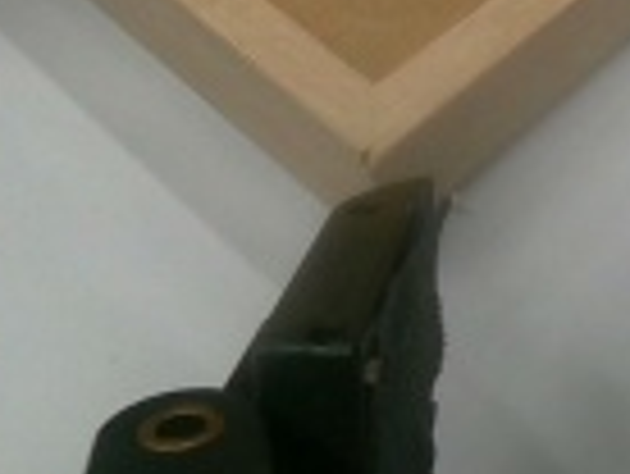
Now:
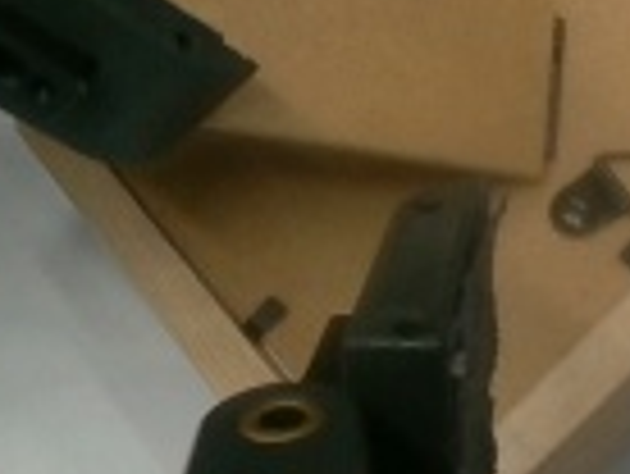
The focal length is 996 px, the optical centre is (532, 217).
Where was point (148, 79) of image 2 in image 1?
moved
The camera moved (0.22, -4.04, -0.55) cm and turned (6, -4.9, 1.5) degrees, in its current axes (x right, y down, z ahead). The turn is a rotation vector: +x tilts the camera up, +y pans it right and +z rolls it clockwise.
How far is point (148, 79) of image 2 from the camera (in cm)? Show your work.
Same point in image 1: it moved, so can't triangulate
Depth by eye ≈ 12.2 cm
